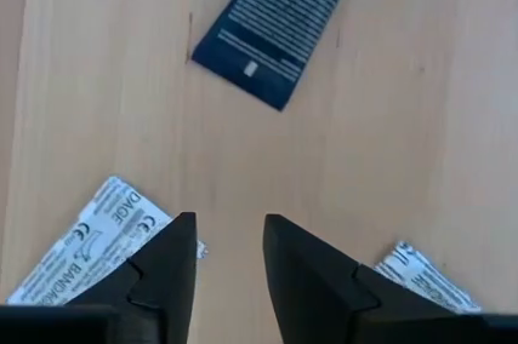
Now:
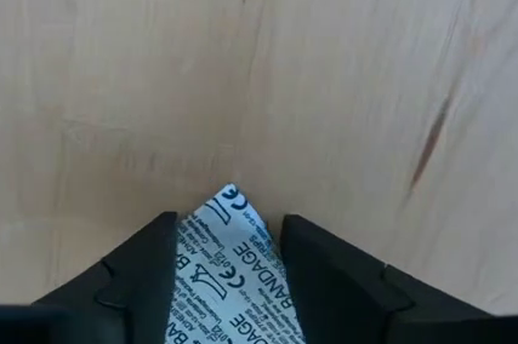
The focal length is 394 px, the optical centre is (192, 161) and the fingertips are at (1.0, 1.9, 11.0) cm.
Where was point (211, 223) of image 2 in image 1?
[395, 265]
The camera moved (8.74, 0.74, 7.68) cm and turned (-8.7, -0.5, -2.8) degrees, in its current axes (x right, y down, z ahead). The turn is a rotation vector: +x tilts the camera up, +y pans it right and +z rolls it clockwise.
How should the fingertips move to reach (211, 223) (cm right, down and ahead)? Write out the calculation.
Same point in image 1: (395, 265)
Lens distortion: small
Corrected for the turn = (395, 265) rotated by (8.7, 0.5, 2.8) degrees = (390, 213)
Parallax in x = 390 - 211 = 179 px
Pixels from centre = 390 - 192 = 198 px
Depth = (focal length * move right - pixels from centre * move ahead) / parallax = (394 * 8.74 - 198 * 7.68) / 179 = (3443.56 - 1520.64) / 179 = 1922.92 / 179 = 10.7 cm
Right of the camera = (x - centre x) * depth / focal length = (211 - 192) * 10.7 / 394 = 0.5 cm
Down from the camera = (y - centre y) * depth / focal length = (223 - 161) * 10.7 / 394 = 1.7 cm
Offset = (right, down, depth) - fingertips = (0.5, 1.7, 10.7) - (1.0, 1.9, 11.0) = (-0.5, -0.2, -0.3) cm
Between the fingers? yes
